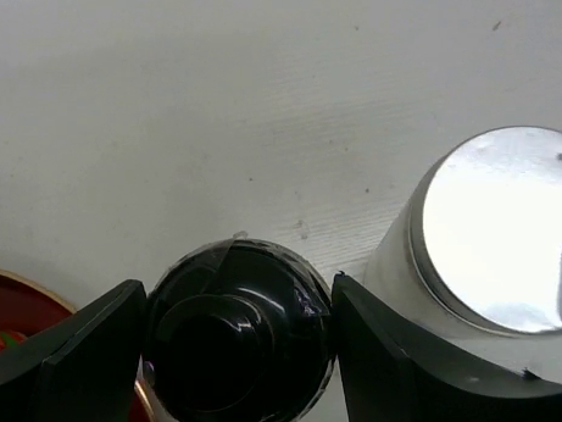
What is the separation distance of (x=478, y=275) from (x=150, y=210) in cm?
21.3

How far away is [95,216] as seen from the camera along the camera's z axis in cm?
29.3

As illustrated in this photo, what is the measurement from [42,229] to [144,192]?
70 millimetres

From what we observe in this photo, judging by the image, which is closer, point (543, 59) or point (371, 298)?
point (371, 298)

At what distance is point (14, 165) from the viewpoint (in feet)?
1.004

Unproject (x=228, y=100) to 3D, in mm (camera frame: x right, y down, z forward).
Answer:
(-34, -70, 308)

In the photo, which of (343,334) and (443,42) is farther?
(443,42)

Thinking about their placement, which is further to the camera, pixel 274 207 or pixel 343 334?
pixel 274 207

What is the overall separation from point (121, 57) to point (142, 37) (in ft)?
0.066

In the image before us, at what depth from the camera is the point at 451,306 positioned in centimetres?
13.2

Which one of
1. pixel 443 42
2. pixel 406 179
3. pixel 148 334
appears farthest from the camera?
pixel 443 42

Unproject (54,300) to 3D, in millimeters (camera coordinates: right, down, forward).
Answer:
(-124, 49, 253)

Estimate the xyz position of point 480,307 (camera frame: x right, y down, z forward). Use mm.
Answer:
(51, 25, 124)

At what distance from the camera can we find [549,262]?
0.407ft

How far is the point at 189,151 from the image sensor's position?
0.300 meters

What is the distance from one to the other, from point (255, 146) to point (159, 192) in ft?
0.216

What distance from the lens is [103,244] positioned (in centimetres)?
28.8

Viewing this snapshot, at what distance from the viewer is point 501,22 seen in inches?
12.20

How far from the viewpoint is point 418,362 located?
80 millimetres

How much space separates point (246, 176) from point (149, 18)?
135 mm

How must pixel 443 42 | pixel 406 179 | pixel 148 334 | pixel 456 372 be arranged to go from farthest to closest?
1. pixel 443 42
2. pixel 406 179
3. pixel 148 334
4. pixel 456 372

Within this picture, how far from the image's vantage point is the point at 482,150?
13.3 cm

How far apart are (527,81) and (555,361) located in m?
0.164
